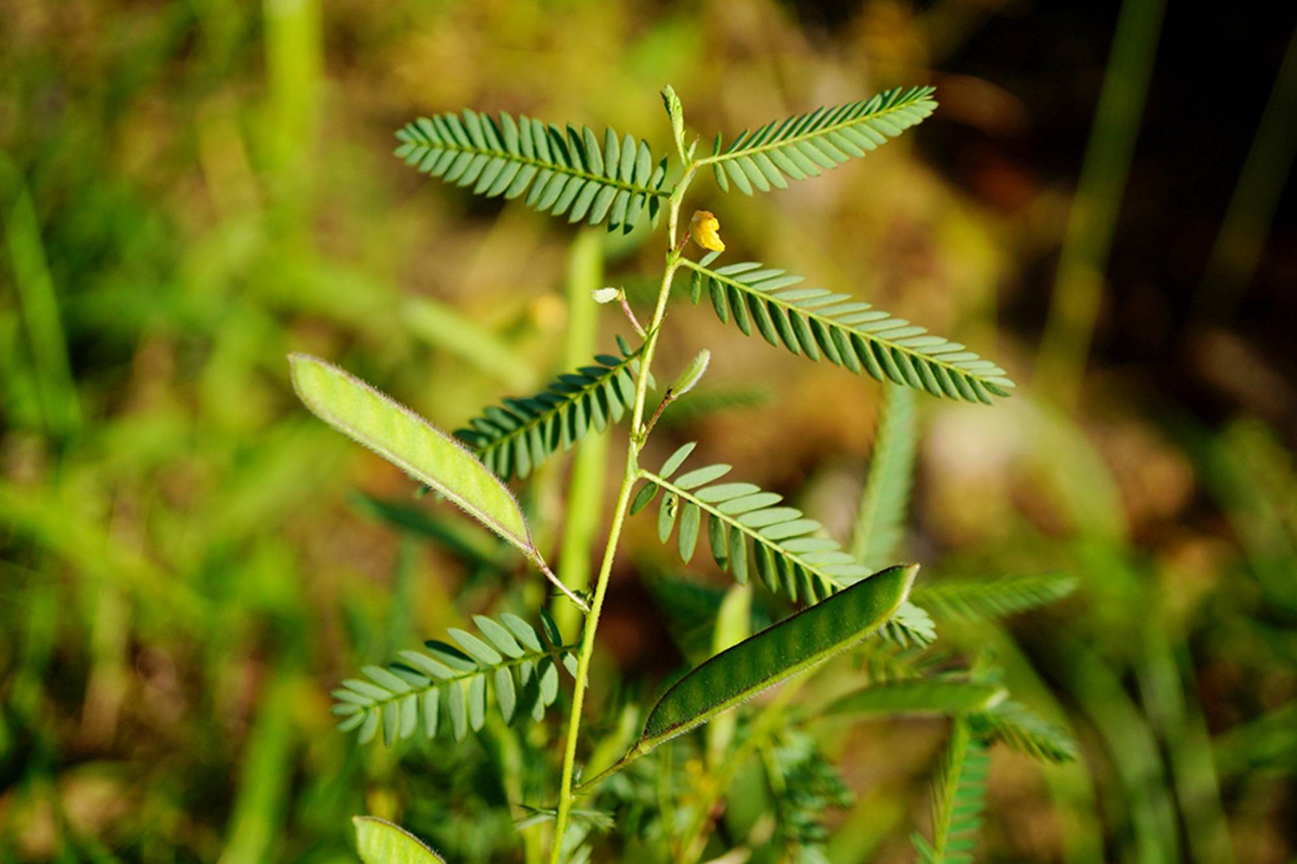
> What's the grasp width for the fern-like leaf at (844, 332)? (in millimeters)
roughly 8 mm
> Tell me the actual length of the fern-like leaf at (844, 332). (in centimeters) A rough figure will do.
roughly 4 cm
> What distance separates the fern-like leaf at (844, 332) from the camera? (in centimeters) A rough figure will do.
roughly 13 cm
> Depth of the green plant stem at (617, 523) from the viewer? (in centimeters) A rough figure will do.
roughly 12 cm
